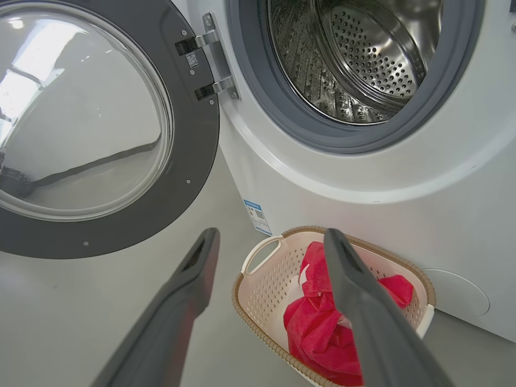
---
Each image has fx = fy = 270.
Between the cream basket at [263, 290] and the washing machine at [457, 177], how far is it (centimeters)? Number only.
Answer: 37.7
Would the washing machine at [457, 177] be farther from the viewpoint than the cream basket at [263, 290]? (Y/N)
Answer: N.
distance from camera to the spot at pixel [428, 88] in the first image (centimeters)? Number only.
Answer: 28.4
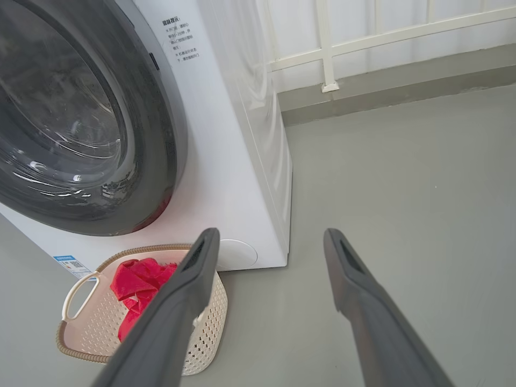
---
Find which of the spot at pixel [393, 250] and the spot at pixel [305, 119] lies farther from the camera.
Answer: spot at pixel [305, 119]
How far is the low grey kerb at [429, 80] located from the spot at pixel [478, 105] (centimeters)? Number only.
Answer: 19.9
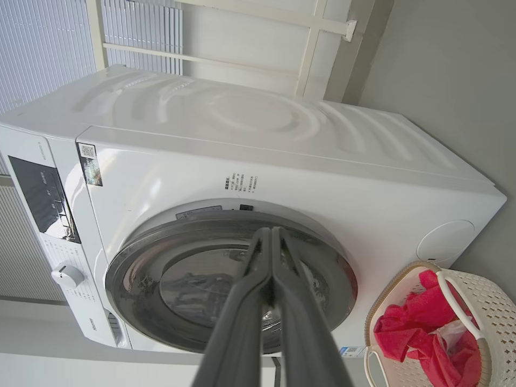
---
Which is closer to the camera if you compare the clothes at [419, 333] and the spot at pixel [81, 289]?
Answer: clothes at [419, 333]
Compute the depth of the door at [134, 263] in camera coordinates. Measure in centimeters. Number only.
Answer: 43.2
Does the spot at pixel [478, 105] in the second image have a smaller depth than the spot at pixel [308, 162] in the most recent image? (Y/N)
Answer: N.
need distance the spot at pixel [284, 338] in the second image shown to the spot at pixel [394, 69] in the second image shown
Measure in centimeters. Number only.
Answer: 123.1
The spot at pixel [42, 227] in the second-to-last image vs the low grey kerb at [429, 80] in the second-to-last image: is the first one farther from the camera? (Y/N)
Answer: N.
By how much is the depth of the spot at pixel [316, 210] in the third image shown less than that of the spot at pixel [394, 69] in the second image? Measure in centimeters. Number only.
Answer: 77.5
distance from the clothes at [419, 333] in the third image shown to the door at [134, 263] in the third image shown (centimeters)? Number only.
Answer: 49.5
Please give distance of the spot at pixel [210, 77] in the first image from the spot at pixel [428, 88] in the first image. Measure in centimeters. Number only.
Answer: 33.9
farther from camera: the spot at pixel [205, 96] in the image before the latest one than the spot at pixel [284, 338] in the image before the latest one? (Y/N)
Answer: N.
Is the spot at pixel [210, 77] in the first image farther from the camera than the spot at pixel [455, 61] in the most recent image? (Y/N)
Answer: N.
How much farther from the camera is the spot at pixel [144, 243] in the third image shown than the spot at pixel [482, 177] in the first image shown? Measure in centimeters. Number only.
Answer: 13.1
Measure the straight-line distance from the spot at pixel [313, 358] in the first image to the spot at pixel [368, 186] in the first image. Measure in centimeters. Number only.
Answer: 26.4
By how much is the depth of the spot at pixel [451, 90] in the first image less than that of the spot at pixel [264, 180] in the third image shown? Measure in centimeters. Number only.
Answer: 12.6
